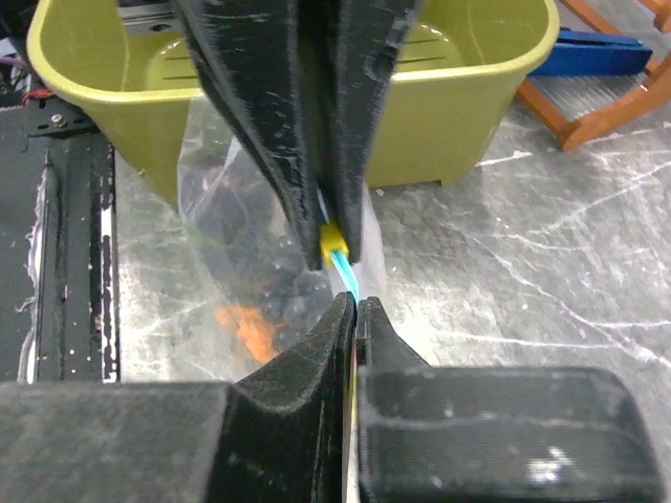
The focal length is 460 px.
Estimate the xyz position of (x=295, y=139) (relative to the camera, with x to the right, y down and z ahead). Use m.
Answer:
(-0.010, -0.029, 0.121)

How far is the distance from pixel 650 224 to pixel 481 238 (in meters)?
0.181

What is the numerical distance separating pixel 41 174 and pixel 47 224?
6.1cm

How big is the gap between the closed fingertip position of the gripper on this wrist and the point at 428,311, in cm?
26.4

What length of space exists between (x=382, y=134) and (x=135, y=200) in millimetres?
259

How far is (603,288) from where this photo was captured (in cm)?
40.5

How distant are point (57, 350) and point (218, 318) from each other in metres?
0.130

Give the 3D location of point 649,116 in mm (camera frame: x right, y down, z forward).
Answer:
(375, -161, 506)

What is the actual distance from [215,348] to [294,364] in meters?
0.320

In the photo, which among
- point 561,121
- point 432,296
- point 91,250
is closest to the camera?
point 432,296

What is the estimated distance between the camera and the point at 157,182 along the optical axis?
401 mm

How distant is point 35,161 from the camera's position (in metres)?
0.482

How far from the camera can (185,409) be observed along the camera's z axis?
34 millimetres

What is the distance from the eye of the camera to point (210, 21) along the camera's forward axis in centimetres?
8.9

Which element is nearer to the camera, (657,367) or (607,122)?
(657,367)

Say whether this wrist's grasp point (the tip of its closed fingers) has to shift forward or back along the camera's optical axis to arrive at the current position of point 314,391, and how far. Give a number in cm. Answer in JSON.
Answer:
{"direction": "back", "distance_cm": 7.7}

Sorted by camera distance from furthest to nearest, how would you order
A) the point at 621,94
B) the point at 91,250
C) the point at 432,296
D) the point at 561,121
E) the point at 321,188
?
the point at 621,94 → the point at 561,121 → the point at 91,250 → the point at 432,296 → the point at 321,188

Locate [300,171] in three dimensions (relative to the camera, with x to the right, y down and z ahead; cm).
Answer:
(-1.0, -2.3, 13.0)

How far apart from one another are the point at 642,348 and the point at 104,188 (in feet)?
1.736

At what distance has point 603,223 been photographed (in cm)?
43.8

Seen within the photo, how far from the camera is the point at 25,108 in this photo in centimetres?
51.6

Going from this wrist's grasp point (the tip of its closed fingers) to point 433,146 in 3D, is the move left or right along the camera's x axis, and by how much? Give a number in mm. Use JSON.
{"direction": "right", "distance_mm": 77}

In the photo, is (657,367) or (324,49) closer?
(324,49)

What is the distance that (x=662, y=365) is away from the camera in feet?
1.212

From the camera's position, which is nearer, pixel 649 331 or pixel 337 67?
pixel 337 67

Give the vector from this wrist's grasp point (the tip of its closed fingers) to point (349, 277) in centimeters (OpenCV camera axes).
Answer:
(-0.3, -0.9, 0.3)

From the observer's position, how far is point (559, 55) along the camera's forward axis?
1.635 feet
